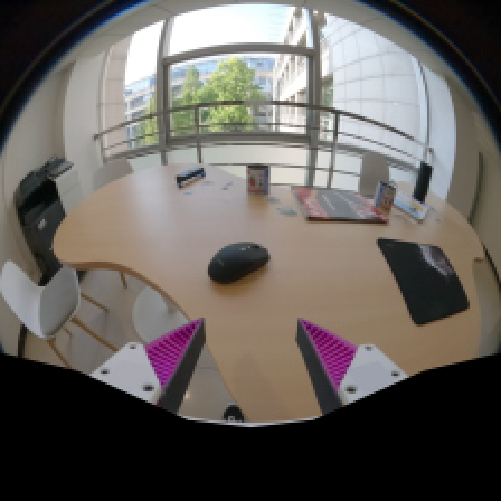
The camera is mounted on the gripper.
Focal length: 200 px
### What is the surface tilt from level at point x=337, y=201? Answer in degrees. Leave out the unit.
0

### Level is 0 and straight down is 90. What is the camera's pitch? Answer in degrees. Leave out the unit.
39

